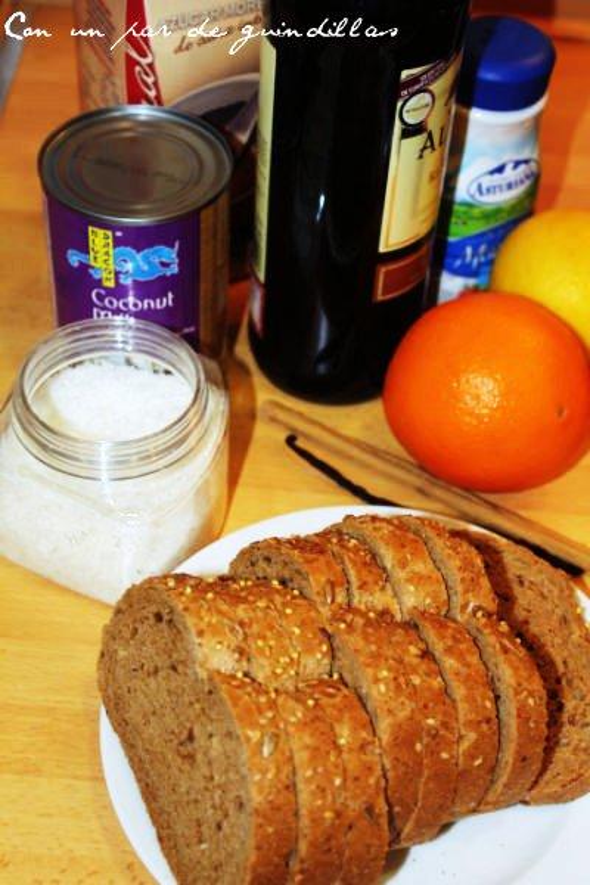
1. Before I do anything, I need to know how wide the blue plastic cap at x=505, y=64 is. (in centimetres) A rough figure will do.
4 centimetres
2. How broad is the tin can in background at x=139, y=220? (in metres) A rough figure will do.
0.07 metres
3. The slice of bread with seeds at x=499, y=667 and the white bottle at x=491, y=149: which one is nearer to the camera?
The slice of bread with seeds
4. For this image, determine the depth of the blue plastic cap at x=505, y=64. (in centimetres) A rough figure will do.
80 centimetres
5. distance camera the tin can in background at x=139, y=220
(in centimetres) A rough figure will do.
75 centimetres
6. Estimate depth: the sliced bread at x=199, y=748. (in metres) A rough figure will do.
0.66 metres
